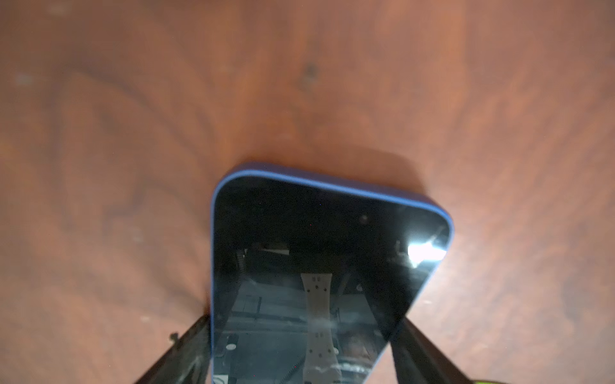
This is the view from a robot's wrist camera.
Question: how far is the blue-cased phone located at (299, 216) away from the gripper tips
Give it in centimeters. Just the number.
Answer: 5.6

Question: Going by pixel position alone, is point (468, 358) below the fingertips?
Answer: yes

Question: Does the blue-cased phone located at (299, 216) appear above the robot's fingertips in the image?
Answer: yes

